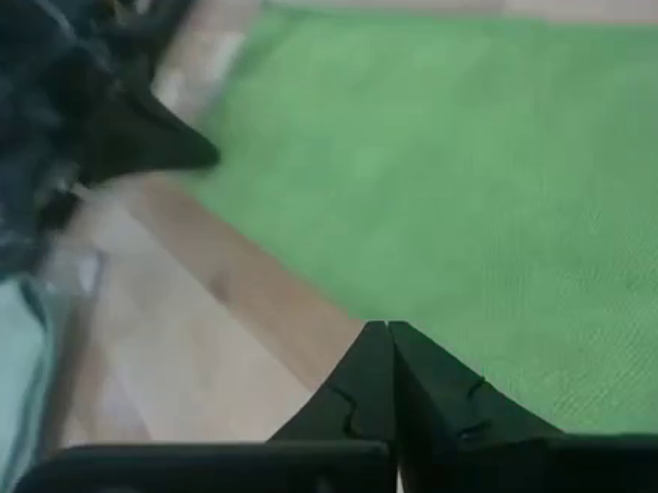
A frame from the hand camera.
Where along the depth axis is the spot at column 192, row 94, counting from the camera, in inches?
16.7 inches
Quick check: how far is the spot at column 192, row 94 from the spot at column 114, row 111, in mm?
134 millimetres
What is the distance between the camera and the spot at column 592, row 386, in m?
0.150 metres
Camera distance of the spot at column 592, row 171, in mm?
175 millimetres
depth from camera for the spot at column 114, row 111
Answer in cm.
29.9 centimetres
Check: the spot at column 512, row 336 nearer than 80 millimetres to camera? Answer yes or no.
no
